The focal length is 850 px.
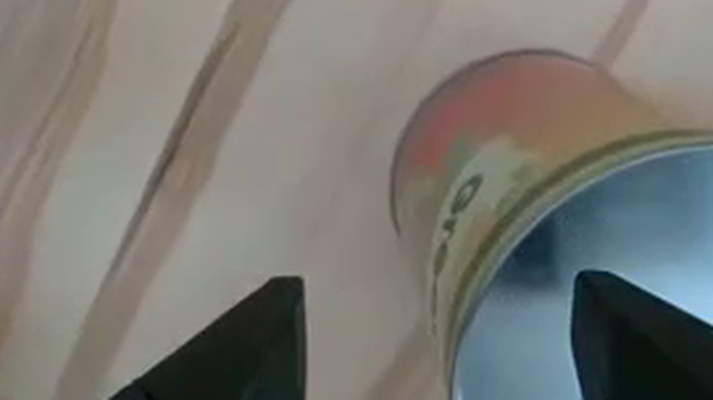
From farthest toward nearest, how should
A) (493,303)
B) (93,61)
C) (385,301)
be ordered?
(385,301)
(93,61)
(493,303)

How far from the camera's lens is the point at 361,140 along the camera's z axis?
21.1 cm

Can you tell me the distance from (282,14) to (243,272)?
66mm

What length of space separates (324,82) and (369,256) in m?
0.047

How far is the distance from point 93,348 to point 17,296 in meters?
0.024

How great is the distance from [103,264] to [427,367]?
0.293ft

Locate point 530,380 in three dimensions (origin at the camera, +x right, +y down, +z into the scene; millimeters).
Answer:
(25, 25, 122)

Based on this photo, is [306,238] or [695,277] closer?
[695,277]

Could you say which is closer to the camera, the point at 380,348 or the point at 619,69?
the point at 619,69

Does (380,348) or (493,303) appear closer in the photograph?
(493,303)

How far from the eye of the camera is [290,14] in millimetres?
200

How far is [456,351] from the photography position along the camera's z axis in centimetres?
11.4

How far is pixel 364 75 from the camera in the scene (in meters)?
0.206

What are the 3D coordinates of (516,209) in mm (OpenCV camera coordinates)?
(21, 1, 113)

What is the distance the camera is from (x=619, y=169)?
0.108 m

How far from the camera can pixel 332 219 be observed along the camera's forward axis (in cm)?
21.7

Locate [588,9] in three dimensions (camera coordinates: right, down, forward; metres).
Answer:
(0.056, -0.046, 0.204)

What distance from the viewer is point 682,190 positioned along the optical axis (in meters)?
0.116

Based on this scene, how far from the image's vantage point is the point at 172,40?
0.658ft

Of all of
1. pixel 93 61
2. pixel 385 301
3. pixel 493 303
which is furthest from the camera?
pixel 385 301

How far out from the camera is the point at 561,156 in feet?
0.385

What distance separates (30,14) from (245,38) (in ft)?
0.165

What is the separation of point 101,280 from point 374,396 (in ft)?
0.259
